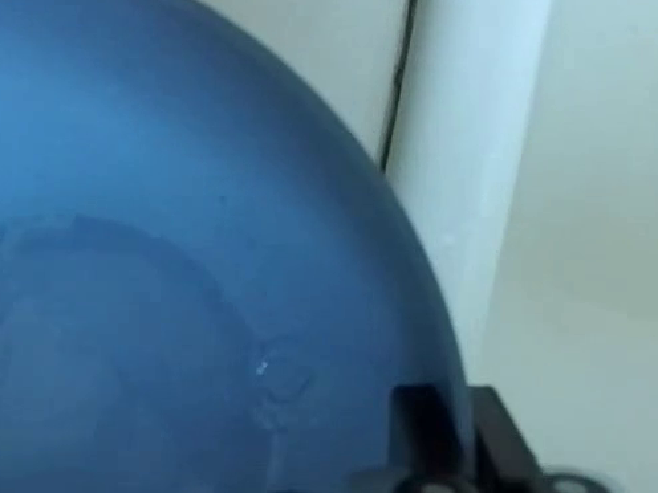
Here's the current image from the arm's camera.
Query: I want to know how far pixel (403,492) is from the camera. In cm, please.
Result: about 13 cm
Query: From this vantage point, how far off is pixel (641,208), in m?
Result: about 0.53 m
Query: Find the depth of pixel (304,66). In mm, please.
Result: about 349 mm
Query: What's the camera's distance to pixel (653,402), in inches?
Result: about 21 in
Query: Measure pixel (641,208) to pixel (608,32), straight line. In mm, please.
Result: about 92 mm
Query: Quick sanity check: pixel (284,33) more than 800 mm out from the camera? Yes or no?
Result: no
